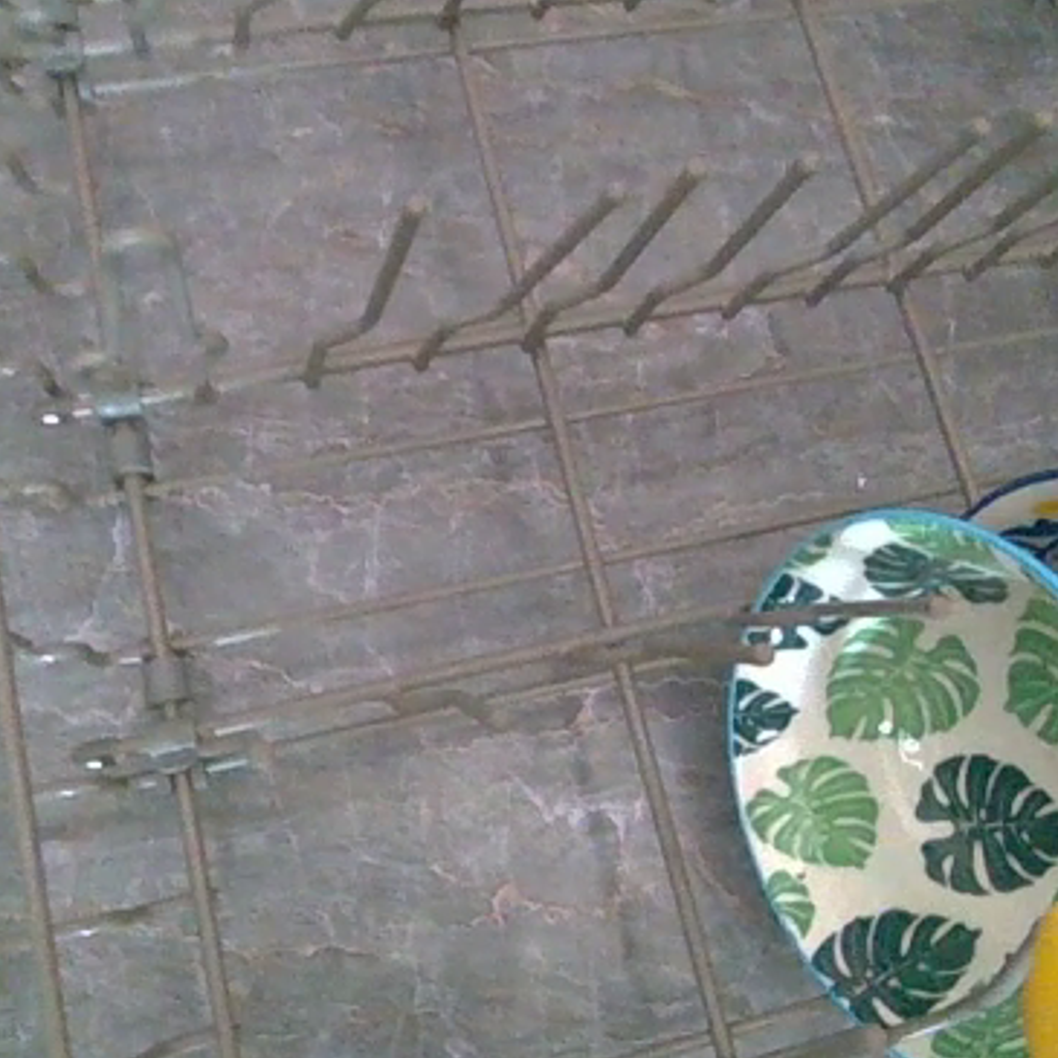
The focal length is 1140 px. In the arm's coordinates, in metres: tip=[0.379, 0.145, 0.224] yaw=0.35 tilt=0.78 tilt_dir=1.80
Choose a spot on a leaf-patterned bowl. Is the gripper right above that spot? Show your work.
Leaf-patterned bowl: at (978, 760)
Going straight down, the gripper lands at: (404, 925)
Error right in the image ≈ 0.137 m
Error up in the image ≈ 0.038 m
Image right, in the arm's axes = (cos(yaw), sin(yaw)) = (cos(0.35), sin(0.35)) = (0.939, 0.343)
Image up, in the arm's axes = (-sin(yaw), cos(yaw)) = (-0.343, 0.939)
Move = error right * image right + error up * image up = 0.137 * (0.939, 0.343) + 0.038 * (-0.343, 0.939) = (0.116, 0.083) m
Target = tip + move = (0.379, 0.145) + (0.116, 0.083) = (0.495, 0.228) m
Length of the move = sqrt(0.116^2 + 0.083^2) = 0.143 m
Lined up (within 0.02 m)? 0.143 >= 0.02, so no
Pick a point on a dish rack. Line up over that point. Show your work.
Dish rack: at (662, 172)
Going straight down, the gripper lands at: (404, 925)
Error right in the image ≈ 0.077 m
Error up in the image ≈ 0.231 m
Image right, in the arm's axes = (cos(yaw), sin(yaw)) = (cos(0.35), sin(0.35)) = (0.939, 0.343)
Image up, in the arm's axes = (-sin(yaw), cos(yaw)) = (-0.343, 0.939)
Move = error right * image right + error up * image up = 0.077 * (0.939, 0.343) + 0.231 * (-0.343, 0.939) = (-0.007, 0.243) m
Target = tip + move = (0.379, 0.145) + (-0.007, 0.243) = (0.372, 0.388) m
Length of the move = sqrt((-0.007)^2 + 0.243^2) = 0.243 m
Lined up already (within 0.02 m)? 0.243 >= 0.02, so no
